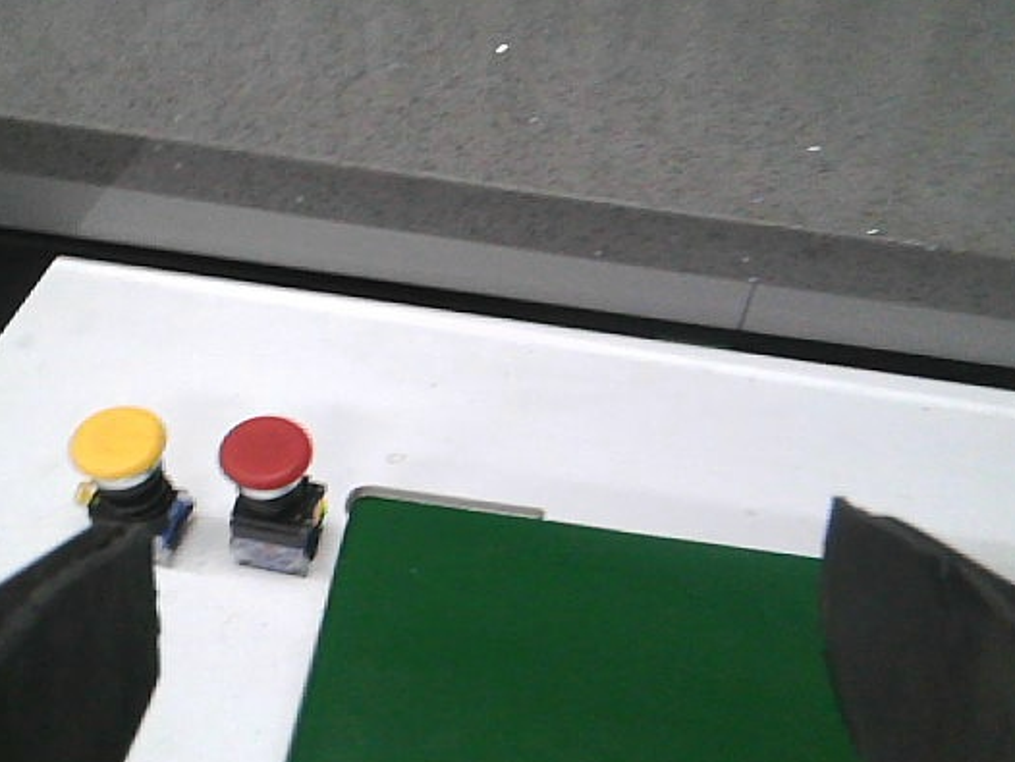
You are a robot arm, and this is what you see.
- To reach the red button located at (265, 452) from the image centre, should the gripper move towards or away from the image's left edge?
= towards
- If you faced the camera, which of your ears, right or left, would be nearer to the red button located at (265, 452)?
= right
